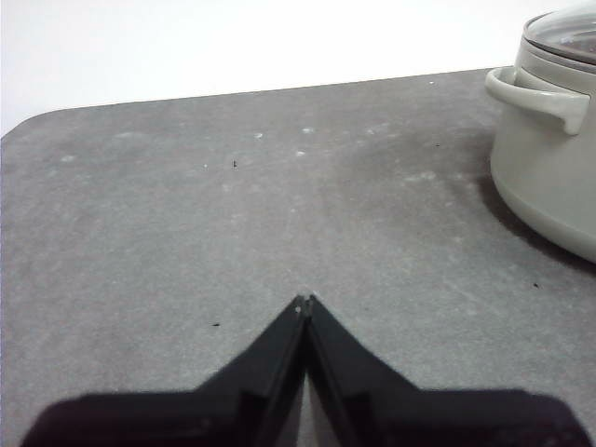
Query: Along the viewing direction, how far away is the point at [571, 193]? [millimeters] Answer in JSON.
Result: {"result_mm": 274}
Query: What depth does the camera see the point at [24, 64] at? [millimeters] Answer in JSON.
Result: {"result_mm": 670}
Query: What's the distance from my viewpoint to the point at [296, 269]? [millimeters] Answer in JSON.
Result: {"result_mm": 321}
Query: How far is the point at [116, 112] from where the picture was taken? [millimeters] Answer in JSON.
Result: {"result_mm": 672}
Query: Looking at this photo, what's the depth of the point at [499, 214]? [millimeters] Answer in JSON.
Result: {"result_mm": 365}
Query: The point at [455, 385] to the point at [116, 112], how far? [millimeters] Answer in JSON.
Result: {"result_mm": 638}
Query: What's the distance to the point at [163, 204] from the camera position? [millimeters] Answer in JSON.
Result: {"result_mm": 418}
